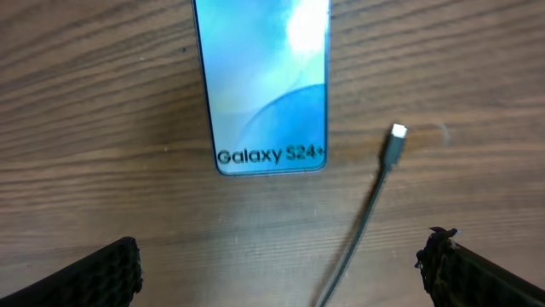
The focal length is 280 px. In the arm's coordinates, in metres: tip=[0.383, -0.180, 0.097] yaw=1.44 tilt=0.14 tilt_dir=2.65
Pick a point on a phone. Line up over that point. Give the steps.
Phone: at (264, 37)
Going straight down, the gripper lands at: (265, 159)
Offset right in the image: about -0.002 m
Offset up in the image: about 0.074 m
Image right, in the arm's axes = (cos(yaw), sin(yaw)) = (cos(1.44), sin(1.44)) = (0.130, 0.991)
Image up, in the arm's axes = (-sin(yaw), cos(yaw)) = (-0.991, 0.130)
Move = offset right * image right + offset up * image up = -0.002 * (0.130, 0.991) + 0.074 * (-0.991, 0.130) = (-0.074, 0.008) m
New position = tip + move = (0.383, -0.180) + (-0.074, 0.008) = (0.309, -0.172) m
Length of the move = sqrt((-0.074)^2 + 0.008^2) = 0.074 m
Lined up already (within 0.02 m)? 0.074 >= 0.02, so no
